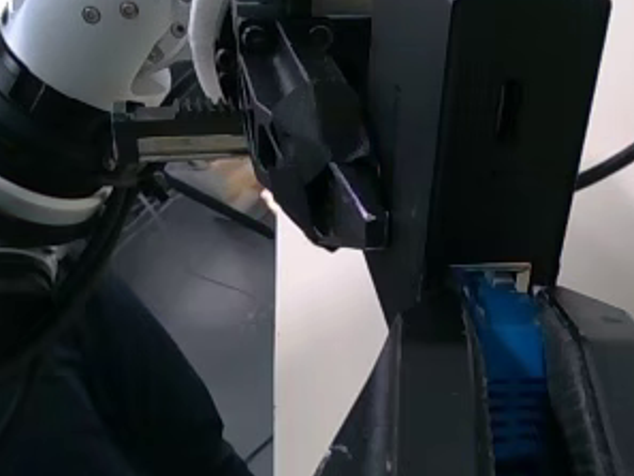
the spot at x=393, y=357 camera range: 76 mm
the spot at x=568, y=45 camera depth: 96 mm
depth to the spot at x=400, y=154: 115 mm
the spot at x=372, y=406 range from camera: 72 mm
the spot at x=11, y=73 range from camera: 278 mm
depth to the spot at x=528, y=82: 97 mm
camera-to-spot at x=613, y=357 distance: 72 mm
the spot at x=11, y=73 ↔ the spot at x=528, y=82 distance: 219 mm
